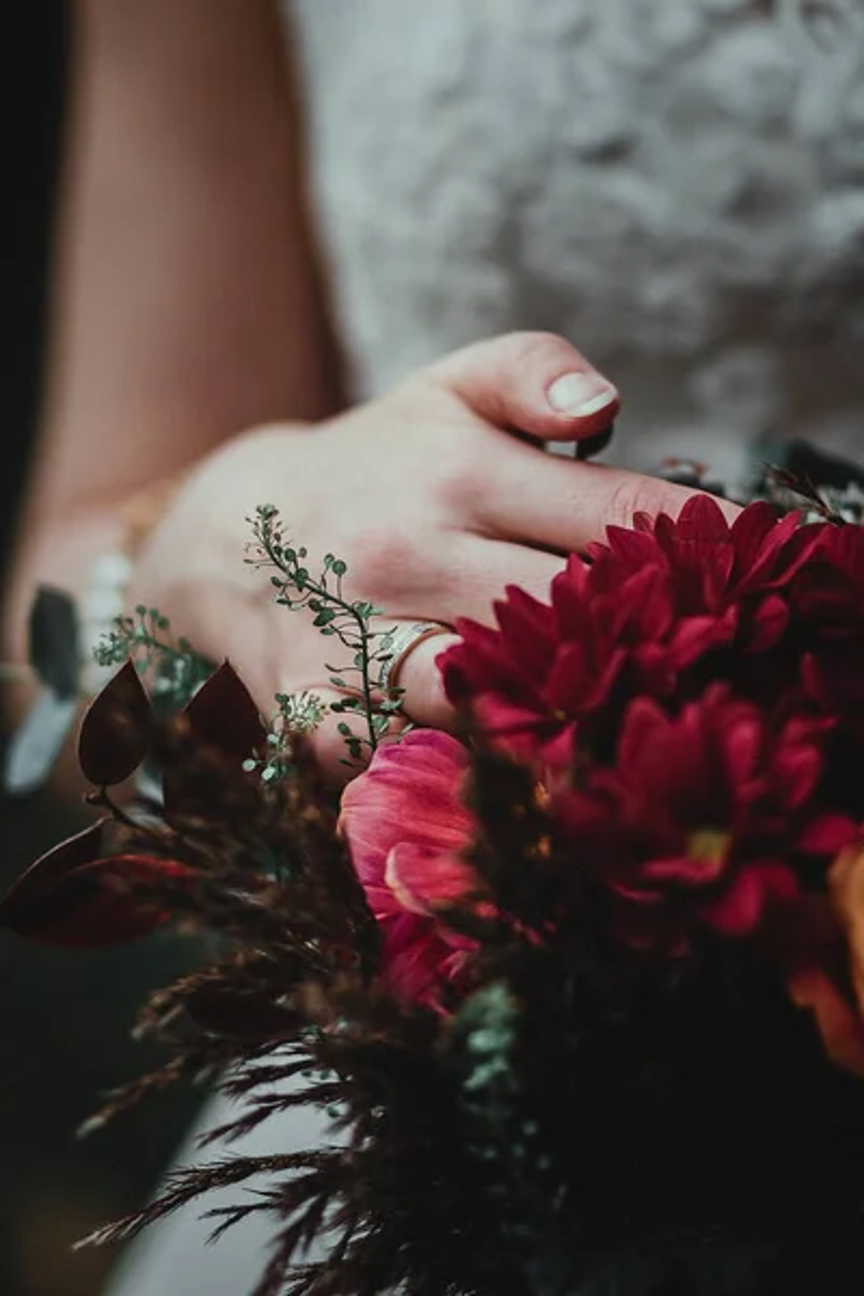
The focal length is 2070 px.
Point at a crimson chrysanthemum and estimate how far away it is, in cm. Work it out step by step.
Position in the image: (703, 817)
Opposite edges: (579, 867), (824, 767)
Span in pixels = √((824 - 579)² + (867 - 767)²) = 265 px
True span ≈ 4.6 cm
Distance from the camera = focal length · true span / span in pixels = 2070 · 4.6 / 265 = 35.9 cm
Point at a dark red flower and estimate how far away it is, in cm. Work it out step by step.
Position in the image: (633, 629)
Opposite edges: (465, 707), (824, 530)
Span in pixels = √((824 - 465)² + (707 - 530)²) = 400 px
True span ≈ 7.4 cm
Distance from the camera = focal length · true span / span in pixels = 2070 · 7.4 / 400 = 38.3 cm
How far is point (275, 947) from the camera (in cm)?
40.1
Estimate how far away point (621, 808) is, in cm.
35.7
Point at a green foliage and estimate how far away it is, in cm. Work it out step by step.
Position in the image: (335, 627)
Opposite edges: (271, 504), (372, 752)
Span in pixels = √((372 - 271)² + (752 - 504)²) = 268 px
True span ≈ 6.1 cm
Distance from the camera = focal length · true span / span in pixels = 2070 · 6.1 / 268 = 47.1 cm
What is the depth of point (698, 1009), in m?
0.376
